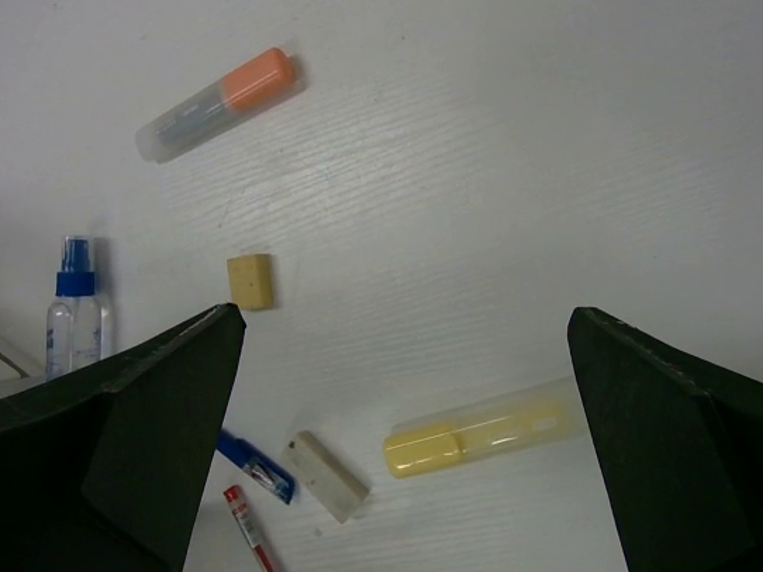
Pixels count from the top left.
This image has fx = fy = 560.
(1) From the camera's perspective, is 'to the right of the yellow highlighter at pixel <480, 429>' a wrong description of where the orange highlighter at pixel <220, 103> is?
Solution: yes
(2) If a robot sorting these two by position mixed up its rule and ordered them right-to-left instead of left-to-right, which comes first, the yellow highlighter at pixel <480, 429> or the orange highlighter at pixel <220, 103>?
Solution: the yellow highlighter
